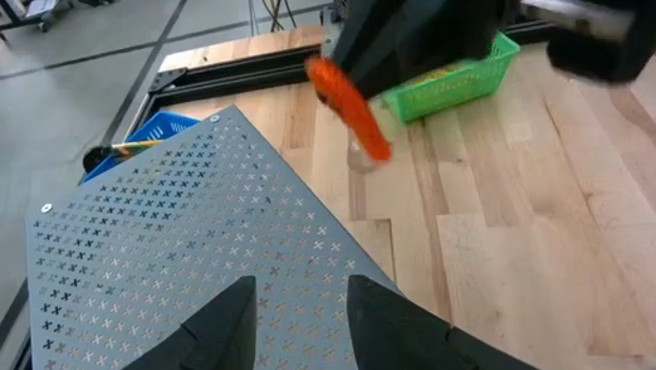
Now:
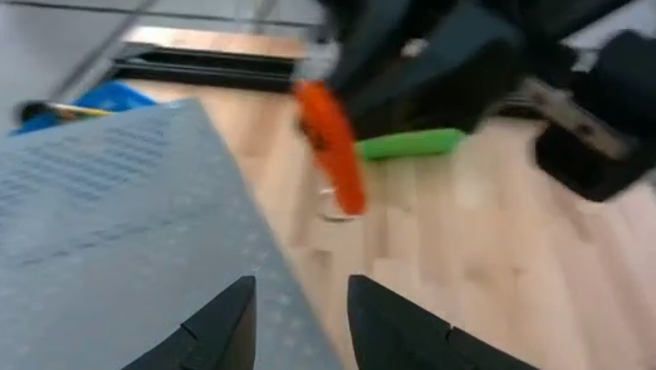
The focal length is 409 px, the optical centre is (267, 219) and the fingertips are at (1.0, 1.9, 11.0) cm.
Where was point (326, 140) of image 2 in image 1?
[339, 104]
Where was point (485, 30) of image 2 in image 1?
out of view
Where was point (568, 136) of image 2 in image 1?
[574, 35]
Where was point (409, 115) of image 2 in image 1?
[416, 59]
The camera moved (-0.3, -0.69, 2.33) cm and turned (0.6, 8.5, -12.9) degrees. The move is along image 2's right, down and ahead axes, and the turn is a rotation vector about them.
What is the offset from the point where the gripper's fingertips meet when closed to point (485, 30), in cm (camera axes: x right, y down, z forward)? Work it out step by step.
Match in image 1: out of view, so can't triangulate
Estimated depth ≈ 14.4 cm
Right of the camera = (x − centre x) × depth / focal length = (485 − 267) × 14.4 / 409 = 7.7 cm
Down from the camera = (y − centre y) × depth / focal length = (30 − 219) × 14.4 / 409 = -6.7 cm
Offset = (right, down, depth) − fingertips = (7.7, -6.7, 14.4) − (1.0, 1.9, 11.0) = (6.7, -8.6, 3.4) cm
Between the fingers? no
